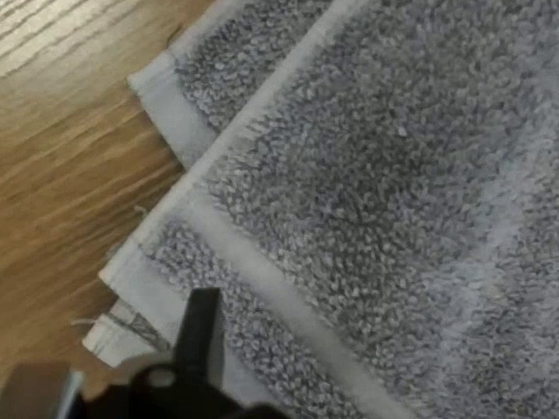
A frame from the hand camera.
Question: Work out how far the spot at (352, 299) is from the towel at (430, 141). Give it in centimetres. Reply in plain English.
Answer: The estimated distance from the towel at (430, 141) to the spot at (352, 299) is 5.6cm.

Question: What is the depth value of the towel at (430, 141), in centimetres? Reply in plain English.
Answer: The towel at (430, 141) has a depth from the camera of 19.7cm.

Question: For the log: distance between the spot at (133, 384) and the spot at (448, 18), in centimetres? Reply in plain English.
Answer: The spot at (133, 384) and the spot at (448, 18) are 13.3cm apart.

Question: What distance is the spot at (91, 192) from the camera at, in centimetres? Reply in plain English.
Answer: The spot at (91, 192) lies at roughly 20.8cm from the camera.

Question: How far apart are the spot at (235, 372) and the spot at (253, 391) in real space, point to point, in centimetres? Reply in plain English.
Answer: The estimated distance from the spot at (253, 391) to the spot at (235, 372) is 0.9cm.

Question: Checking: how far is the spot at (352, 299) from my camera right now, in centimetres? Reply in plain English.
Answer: In this image, the depth of the spot at (352, 299) is roughly 20.9cm.

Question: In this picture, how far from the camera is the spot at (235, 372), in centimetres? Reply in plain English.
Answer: The spot at (235, 372) lies at roughly 21.0cm from the camera.

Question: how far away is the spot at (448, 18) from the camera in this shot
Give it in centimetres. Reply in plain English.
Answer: The z-distance from the camera to the spot at (448, 18) is 18.5cm.

